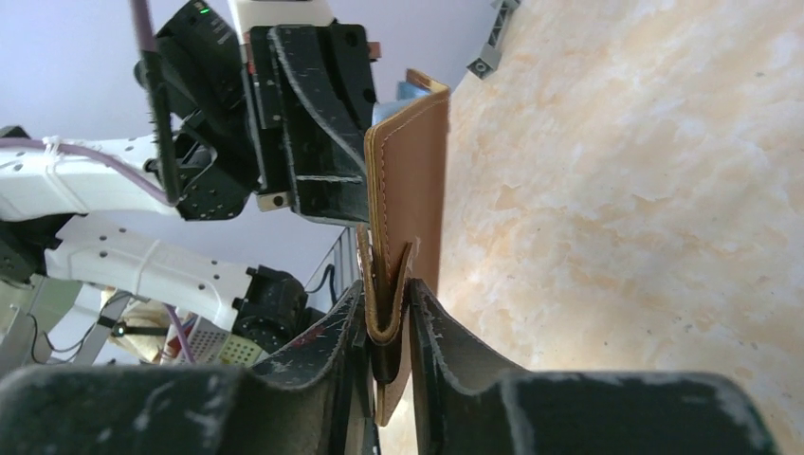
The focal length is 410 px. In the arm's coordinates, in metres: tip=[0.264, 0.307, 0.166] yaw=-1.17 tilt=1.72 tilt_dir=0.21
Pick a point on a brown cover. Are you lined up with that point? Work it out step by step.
Brown cover: pixel (406, 139)
Spot straight below the gripper: (638, 421)
Offset right in the picture ≈ 0.043 m (as if seen from straight overhead; perspective puts the point's pixel left of the landing spot)
Offset up in the picture ≈ 0.015 m
Picture right, in the arm's axes = (cos(yaw), sin(yaw)) = (cos(-1.17), sin(-1.17)) = (0.390, -0.921)
Picture up, in the arm's axes = (-sin(yaw), cos(yaw)) = (0.921, 0.390)
Move = offset right · picture right + offset up · picture up = 0.043 · (0.390, -0.921) + 0.015 · (0.921, 0.390) = (0.031, -0.034) m
New position = tip + move = (0.264, 0.307) + (0.031, -0.034) = (0.295, 0.273) m
Length of the move = √(0.031² + (-0.034)²) = 0.046 m
Lined up (within 0.02 m)? 0.046 ≥ 0.02, so no
